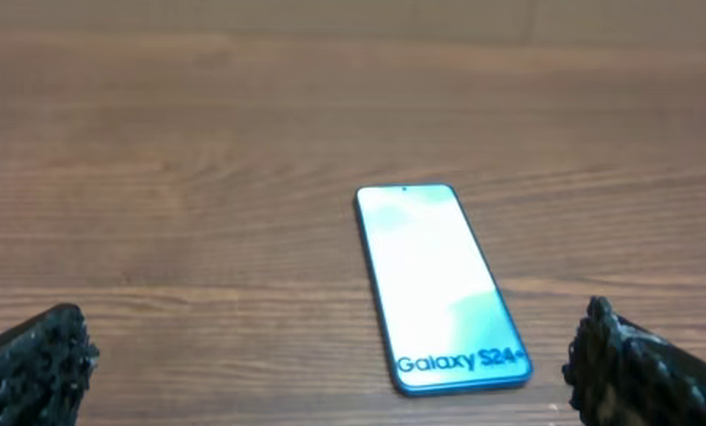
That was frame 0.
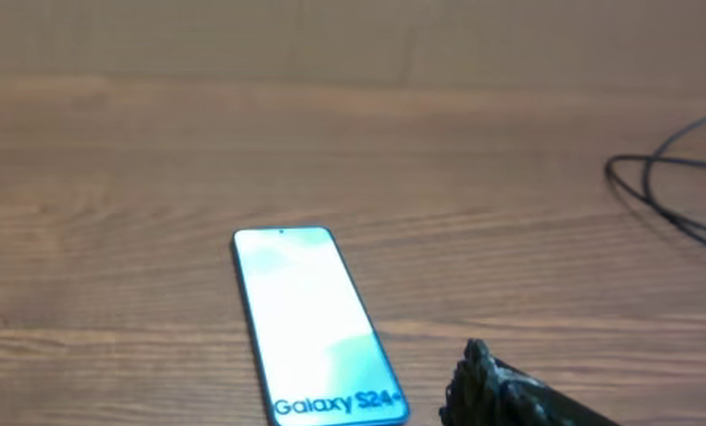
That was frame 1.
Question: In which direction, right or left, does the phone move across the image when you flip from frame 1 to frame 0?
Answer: right

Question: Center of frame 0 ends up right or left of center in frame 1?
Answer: left

